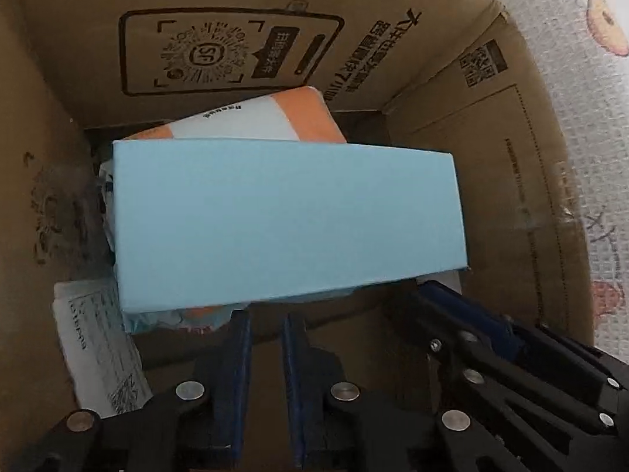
How much is the width of the light blue box @ (288, 224) in centimeters?
5.7 cm
Pick the nearer of the open cardboard box @ (4, 121) and the light blue box @ (288, 224).
the open cardboard box
Taking depth into account, what's the distance between the light blue box @ (288, 224) and the open cardboard box @ (4, 121) in centimeters?
10.2 cm
